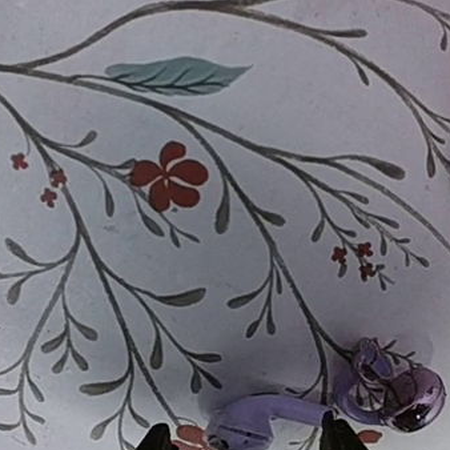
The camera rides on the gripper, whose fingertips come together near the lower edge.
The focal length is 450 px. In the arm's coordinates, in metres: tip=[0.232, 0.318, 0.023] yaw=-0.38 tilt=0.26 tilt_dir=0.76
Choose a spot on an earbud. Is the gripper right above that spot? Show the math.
Earbud: pixel (238, 429)
Spot straight below the gripper: (245, 424)
Offset right in the image ~ -0.002 m
Offset up in the image ~ -0.001 m
Image right, in the arm's axes = (cos(yaw), sin(yaw)) = (cos(-0.38), sin(-0.38)) = (0.929, -0.371)
Image up, in the arm's axes = (-sin(yaw), cos(yaw)) = (0.371, 0.929)
Move = offset right * image right + offset up * image up = -0.002 * (0.929, -0.371) + (-0.001) * (0.371, 0.929) = (-0.002, 0.000) m
Target = tip + move = (0.232, 0.318) + (-0.002, 0.000) = (0.230, 0.318) m
Length of the move = sqrt((-0.002)**2 + 0.000**2) = 0.002 m
Lined up (within 0.02 m)? 0.002 < 0.02, so yes
